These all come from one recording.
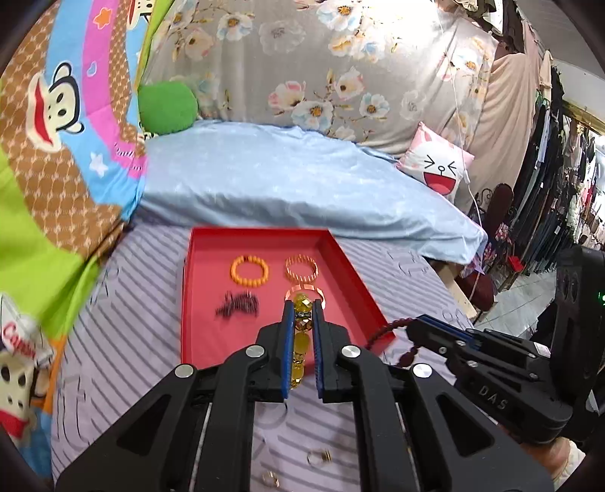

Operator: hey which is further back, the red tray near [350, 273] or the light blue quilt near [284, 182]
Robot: The light blue quilt.
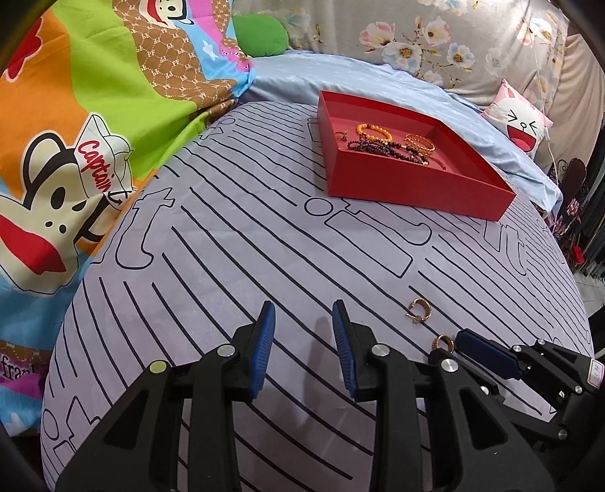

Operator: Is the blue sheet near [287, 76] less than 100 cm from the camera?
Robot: Yes.
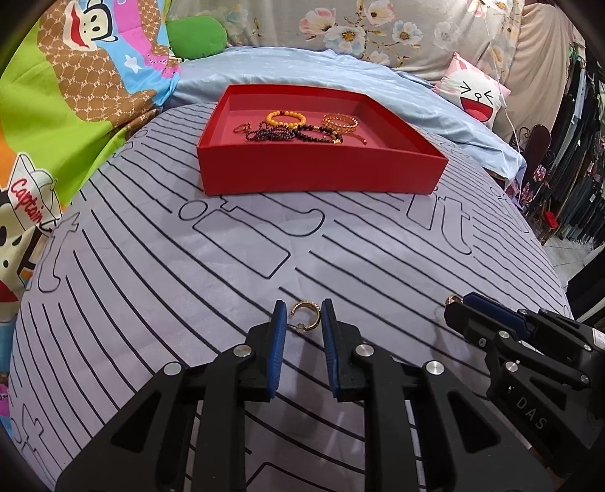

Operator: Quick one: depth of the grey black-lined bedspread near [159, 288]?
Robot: Around 13 cm.
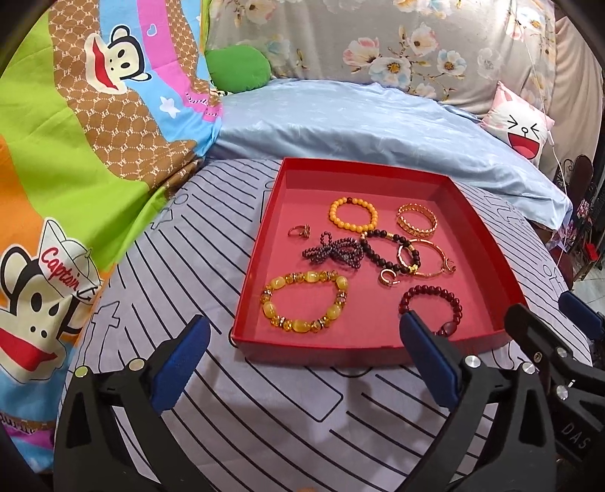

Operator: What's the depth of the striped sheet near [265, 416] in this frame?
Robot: Around 13 cm.
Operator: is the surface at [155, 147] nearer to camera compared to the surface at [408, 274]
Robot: No.
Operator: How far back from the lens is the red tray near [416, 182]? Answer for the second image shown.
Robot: Around 19 cm.
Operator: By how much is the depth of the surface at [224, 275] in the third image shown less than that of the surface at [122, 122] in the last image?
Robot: 12 cm.
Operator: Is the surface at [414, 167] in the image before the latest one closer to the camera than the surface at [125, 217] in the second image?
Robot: No.
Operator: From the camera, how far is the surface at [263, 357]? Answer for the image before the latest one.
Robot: Around 8 cm.
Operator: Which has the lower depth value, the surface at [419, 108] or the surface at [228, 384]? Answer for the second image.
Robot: The surface at [228, 384].
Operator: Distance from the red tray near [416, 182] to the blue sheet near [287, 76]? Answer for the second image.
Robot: Around 44 cm.
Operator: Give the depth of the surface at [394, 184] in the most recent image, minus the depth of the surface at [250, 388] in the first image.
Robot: 25 cm.
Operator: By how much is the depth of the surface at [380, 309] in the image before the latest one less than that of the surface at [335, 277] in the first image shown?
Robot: 24 cm.
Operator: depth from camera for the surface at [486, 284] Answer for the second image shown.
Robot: Around 17 cm.
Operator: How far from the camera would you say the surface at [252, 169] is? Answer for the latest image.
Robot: Around 37 cm.
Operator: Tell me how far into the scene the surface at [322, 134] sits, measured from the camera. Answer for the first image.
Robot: Around 120 cm.
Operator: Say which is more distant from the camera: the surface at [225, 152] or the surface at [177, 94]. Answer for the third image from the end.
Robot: The surface at [177, 94].
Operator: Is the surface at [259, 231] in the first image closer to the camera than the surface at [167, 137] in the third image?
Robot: No.
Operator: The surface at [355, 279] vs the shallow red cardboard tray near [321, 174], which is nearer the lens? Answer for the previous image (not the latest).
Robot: The surface at [355, 279].
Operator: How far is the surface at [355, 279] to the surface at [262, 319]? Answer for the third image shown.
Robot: Around 7 cm.
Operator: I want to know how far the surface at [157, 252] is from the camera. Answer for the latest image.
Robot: Around 23 cm.
